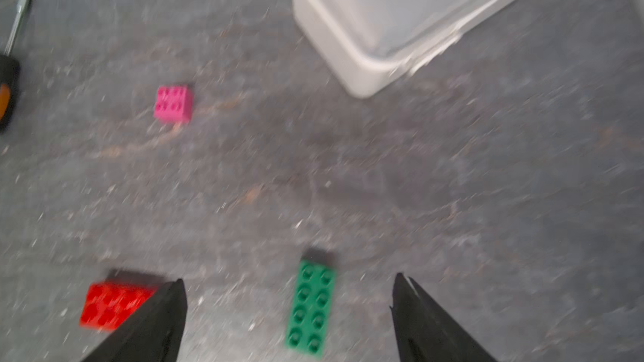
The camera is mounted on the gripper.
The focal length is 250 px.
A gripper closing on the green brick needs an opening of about 3.2 cm.
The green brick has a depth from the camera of 21.9 cm.
